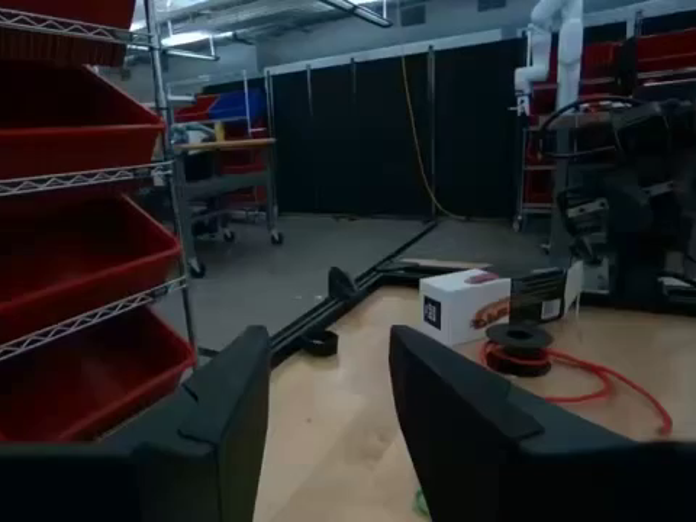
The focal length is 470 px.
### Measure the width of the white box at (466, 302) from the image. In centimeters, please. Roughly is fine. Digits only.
11

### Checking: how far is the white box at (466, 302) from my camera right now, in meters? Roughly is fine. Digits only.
0.56

